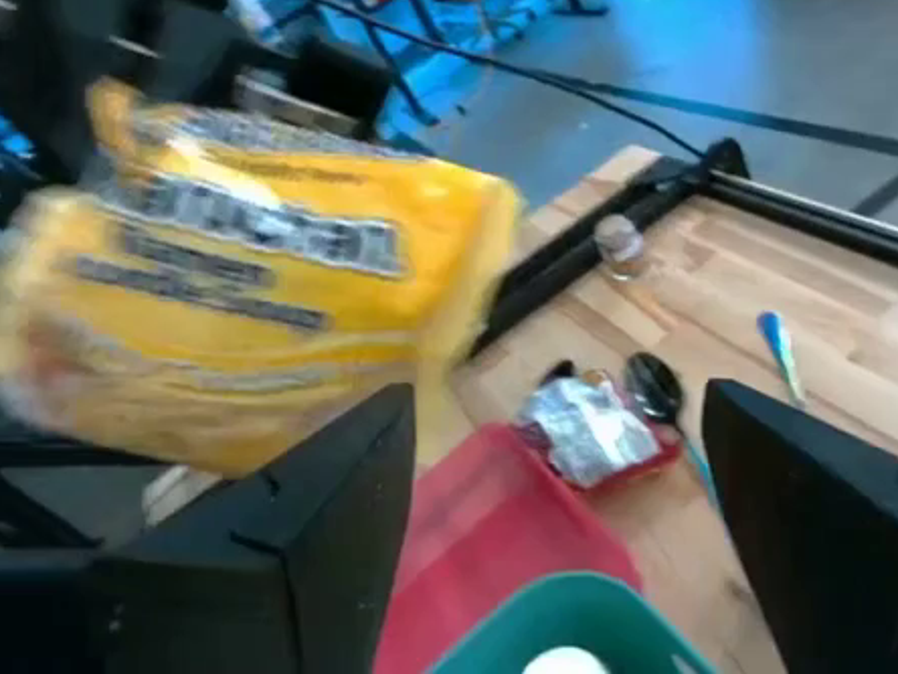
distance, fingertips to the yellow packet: 10.5 centimetres
